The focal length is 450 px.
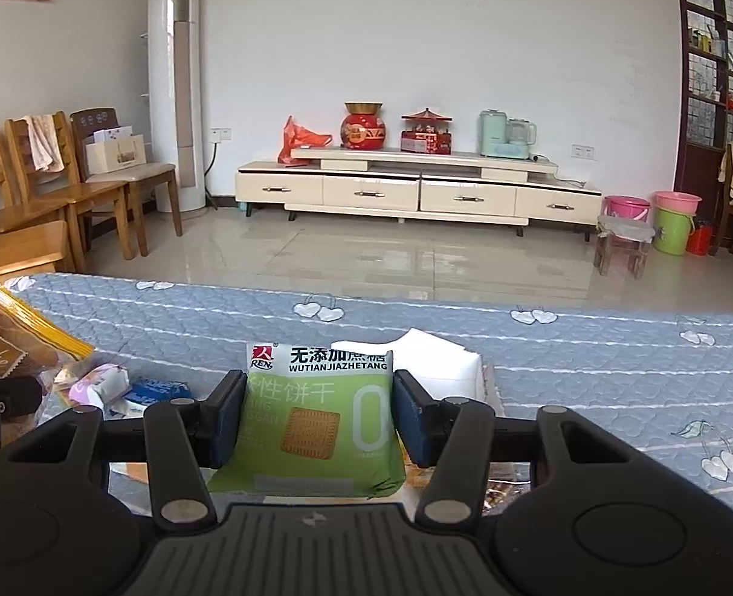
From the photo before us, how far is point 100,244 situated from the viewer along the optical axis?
228.8 centimetres

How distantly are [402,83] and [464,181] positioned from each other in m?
0.739

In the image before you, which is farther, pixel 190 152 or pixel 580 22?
pixel 190 152

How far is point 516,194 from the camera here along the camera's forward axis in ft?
8.416

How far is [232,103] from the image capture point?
2796 mm

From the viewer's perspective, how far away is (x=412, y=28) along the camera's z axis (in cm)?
243.8

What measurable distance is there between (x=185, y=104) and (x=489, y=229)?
2.170 meters

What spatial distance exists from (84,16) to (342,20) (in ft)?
5.349

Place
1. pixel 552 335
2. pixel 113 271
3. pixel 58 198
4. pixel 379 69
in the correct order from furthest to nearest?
pixel 379 69, pixel 113 271, pixel 58 198, pixel 552 335

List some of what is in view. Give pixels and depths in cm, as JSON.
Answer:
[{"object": "blue packet", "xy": [160, 389], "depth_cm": 41.2}, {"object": "green biscuit pack", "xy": [314, 422], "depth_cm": 12.0}]

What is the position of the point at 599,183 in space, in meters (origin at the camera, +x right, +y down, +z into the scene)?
(1.587, -0.738, 2.666)

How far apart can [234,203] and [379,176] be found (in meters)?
1.138

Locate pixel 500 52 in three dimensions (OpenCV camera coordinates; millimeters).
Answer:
(876, -1507, 2426)

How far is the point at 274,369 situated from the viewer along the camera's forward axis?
127 mm

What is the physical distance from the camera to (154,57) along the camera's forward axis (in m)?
2.412

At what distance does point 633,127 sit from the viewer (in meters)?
2.471

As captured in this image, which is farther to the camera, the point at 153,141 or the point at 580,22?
the point at 153,141

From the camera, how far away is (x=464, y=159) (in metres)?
2.521
